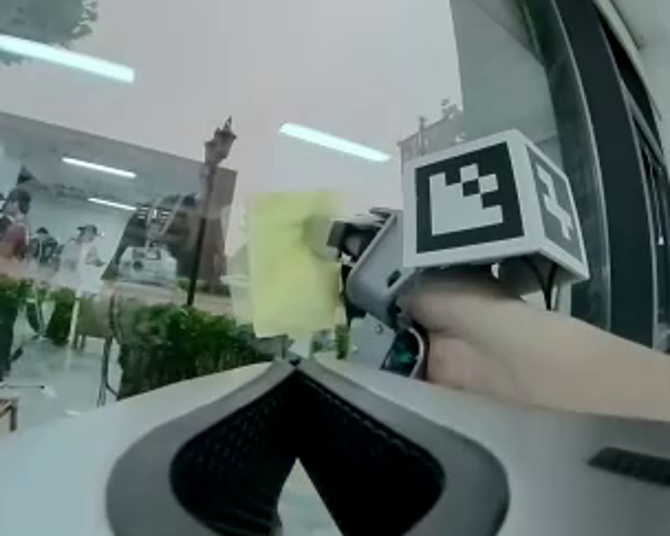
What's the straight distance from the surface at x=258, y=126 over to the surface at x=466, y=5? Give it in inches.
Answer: About 34.6 in.
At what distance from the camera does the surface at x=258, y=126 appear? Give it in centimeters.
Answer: Somewhere near 55.7 cm.
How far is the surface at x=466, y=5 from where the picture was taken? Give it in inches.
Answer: Roughly 33.8 in from the viewpoint.
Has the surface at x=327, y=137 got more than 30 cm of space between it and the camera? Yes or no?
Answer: yes
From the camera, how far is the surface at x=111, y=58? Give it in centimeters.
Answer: 40.6 cm, roughly.
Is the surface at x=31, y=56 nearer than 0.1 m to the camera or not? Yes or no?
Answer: no
